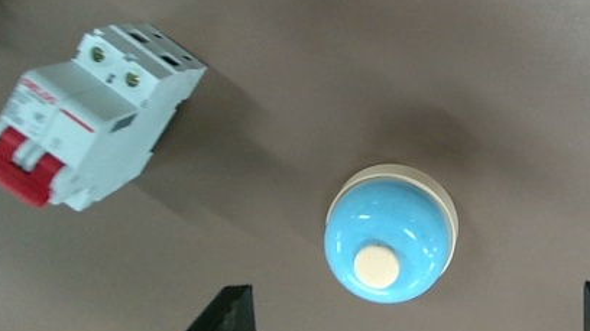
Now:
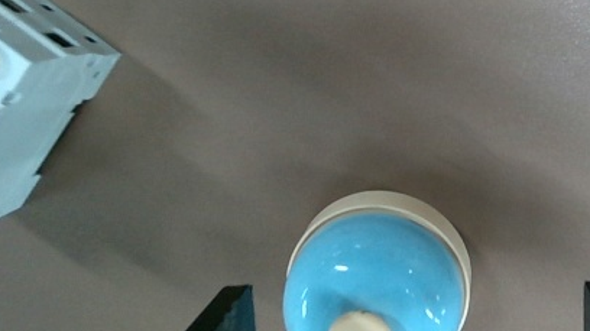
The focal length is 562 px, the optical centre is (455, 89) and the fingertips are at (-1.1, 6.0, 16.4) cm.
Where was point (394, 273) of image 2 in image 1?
[401, 221]
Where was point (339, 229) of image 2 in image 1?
[362, 190]
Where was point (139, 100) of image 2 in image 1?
[220, 99]
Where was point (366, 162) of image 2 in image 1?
[382, 143]
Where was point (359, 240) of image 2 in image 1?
[376, 198]
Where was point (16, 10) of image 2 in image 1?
[142, 41]
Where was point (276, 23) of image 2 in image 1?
[316, 44]
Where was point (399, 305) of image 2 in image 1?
[404, 242]
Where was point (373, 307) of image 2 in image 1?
[386, 242]
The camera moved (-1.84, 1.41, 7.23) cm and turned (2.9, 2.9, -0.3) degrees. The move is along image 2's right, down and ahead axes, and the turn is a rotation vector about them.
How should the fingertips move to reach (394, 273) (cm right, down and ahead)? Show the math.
Same point in image 1: (401, 221)
Lens distortion: small
With the camera's turn undone = (401, 221) rotated by (-2.9, -2.9, 0.3) degrees = (370, 252)
Disparity in x = 370 - 394 = -24 px
Pixels from centre = 370 - 455 = -85 px
Depth = (focal length · move right - pixels from centre · move ahead) / disparity = (562 · (-1.84) - (-85) · 7.23) / (-24) = (-1034.08 - (-614.55)) / (-24) = -419.53 / (-24) = 17.5 cm
Right of the camera = (x - centre x) · depth / focal length = (394 - 455) · 17.5 / 562 = -1.9 cm
Down from the camera = (y - centre y) · depth / focal length = (273 - 89) · 17.5 / 562 = 5.7 cm
Offset = (right, down, depth) - fingertips = (-1.9, 5.7, 17.5) - (-1.1, 6.0, 16.4) = (-0.8, -0.3, 1.1) cm
If I closed now, would that point be between the fingertips? maybe
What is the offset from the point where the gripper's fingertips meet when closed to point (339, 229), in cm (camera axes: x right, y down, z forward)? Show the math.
Same point in image 1: (362, 190)
Lens distortion: small
With the camera's turn undone = (362, 190) rotated by (-2.9, -2.9, 0.3) degrees = (331, 220)
Disparity in y = 220 - 229 = -9 px, too small to triangulate
Depth ≈ 17.6 cm
Right of the camera = (x - centre x) · depth / focal length = (339 - 455) · 17.6 / 562 = -3.6 cm
Down from the camera = (y - centre y) · depth / focal length = (229 - 89) · 17.6 / 562 = 4.4 cm
Offset = (right, down, depth) - fingertips = (-3.6, 4.4, 17.6) - (-1.1, 6.0, 16.4) = (-2.5, -1.6, 1.2) cm
If I closed now, would that point be between the fingertips? maybe
